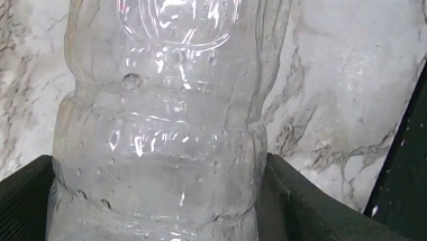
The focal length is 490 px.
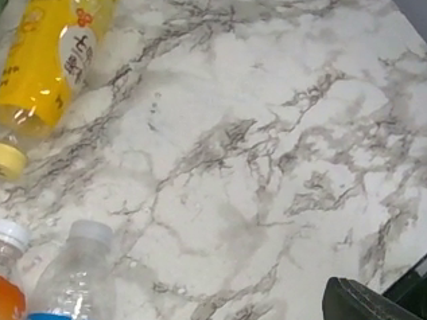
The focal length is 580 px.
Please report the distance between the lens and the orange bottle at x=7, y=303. 0.361 m
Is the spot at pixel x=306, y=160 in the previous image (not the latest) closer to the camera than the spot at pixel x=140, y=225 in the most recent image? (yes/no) Yes
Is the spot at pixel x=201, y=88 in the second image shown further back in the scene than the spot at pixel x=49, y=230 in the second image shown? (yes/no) Yes
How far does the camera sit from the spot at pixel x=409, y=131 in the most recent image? 0.669 m
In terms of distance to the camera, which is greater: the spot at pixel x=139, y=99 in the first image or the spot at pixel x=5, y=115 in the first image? The spot at pixel x=5, y=115 in the first image
